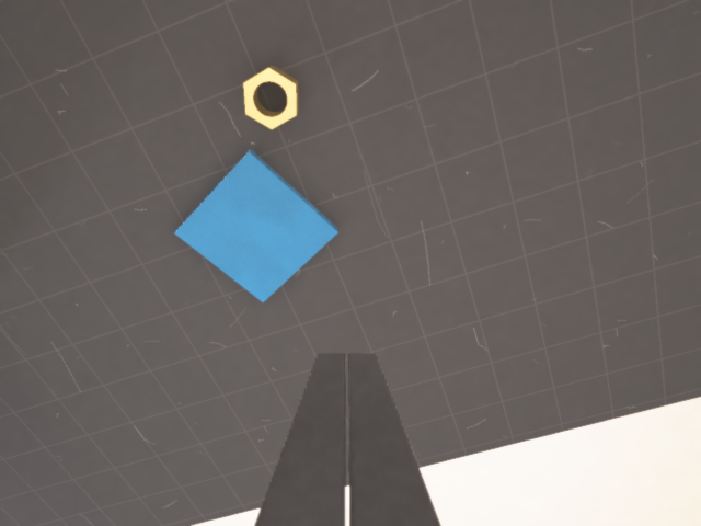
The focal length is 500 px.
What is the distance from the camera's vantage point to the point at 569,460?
1.366 m

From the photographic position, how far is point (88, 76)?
0.192 meters

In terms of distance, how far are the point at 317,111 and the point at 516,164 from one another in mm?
86

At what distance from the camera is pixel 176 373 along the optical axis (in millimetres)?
259

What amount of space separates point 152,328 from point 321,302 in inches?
3.33

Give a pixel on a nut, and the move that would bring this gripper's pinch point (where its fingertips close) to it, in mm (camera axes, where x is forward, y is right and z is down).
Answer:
(255, 104), offset (81, -35, -82)

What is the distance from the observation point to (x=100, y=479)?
295 mm

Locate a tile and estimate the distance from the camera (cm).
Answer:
(256, 227), 21.7 cm

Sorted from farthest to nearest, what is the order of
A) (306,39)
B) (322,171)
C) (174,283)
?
(174,283) > (322,171) > (306,39)

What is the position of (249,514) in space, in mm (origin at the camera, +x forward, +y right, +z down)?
(1454, -296, 733)

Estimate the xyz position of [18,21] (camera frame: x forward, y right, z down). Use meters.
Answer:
(0.183, -0.122, -0.089)

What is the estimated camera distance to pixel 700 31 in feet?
0.614

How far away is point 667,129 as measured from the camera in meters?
0.204

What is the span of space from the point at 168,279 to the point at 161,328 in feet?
0.093

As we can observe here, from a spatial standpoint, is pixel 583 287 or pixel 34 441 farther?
pixel 34 441

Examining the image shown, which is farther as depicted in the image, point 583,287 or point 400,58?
point 583,287

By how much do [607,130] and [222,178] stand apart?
0.160 meters

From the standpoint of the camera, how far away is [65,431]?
27.7cm

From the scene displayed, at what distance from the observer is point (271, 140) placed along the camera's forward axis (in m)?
0.204
